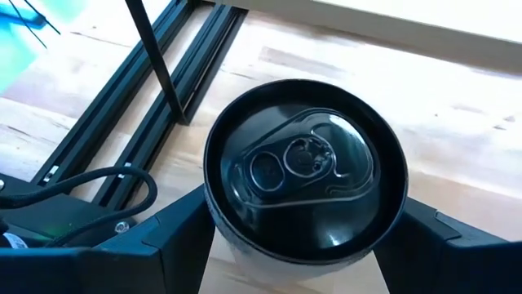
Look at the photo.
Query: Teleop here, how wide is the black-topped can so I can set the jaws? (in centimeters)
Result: 6.1
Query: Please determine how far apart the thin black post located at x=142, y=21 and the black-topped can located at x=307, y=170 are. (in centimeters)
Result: 13.8
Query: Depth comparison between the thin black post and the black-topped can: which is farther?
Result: thin black post
